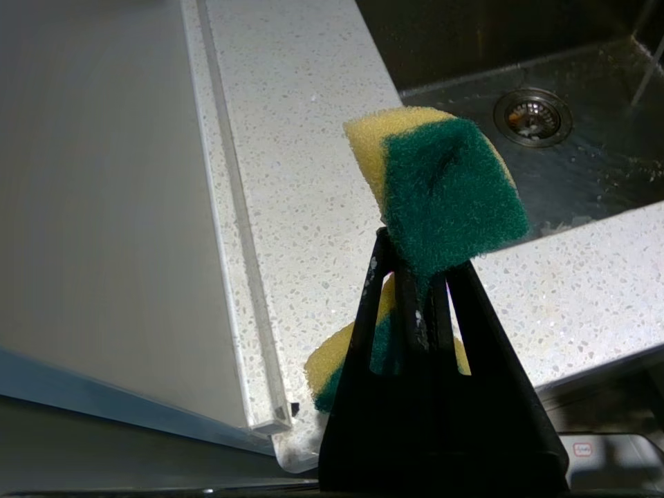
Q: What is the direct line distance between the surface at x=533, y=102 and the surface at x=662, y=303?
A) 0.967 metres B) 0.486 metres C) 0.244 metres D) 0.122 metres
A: B) 0.486 metres
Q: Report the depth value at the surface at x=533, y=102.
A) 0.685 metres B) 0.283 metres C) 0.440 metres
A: A) 0.685 metres
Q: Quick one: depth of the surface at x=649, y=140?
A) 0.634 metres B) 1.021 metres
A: A) 0.634 metres
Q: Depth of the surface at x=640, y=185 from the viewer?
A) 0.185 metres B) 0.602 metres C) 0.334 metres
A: B) 0.602 metres
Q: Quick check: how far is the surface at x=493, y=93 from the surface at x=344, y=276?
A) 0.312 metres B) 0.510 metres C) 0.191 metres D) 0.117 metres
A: B) 0.510 metres
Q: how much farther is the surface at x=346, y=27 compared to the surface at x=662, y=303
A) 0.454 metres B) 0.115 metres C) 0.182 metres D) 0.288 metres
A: C) 0.182 metres
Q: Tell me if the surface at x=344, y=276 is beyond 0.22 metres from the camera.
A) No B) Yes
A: B) Yes
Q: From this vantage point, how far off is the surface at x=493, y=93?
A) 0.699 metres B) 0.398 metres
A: A) 0.699 metres
